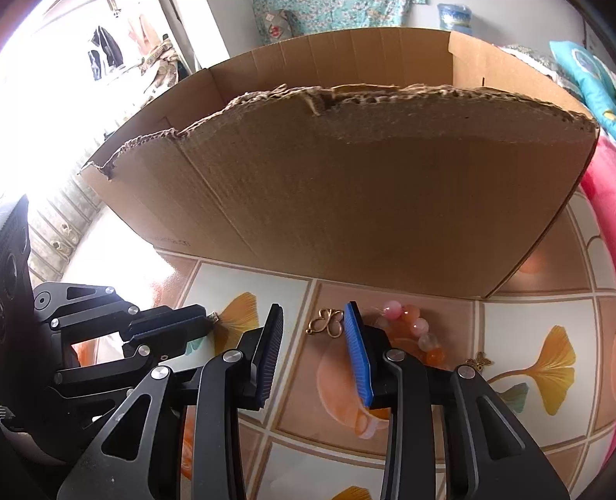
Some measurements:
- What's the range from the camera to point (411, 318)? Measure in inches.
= 5.7
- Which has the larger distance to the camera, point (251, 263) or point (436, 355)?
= point (251, 263)
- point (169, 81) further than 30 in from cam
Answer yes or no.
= Yes.
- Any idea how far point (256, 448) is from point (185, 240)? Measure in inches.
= 7.0
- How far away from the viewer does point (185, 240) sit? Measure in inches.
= 7.7
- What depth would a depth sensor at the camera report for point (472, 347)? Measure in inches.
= 4.8
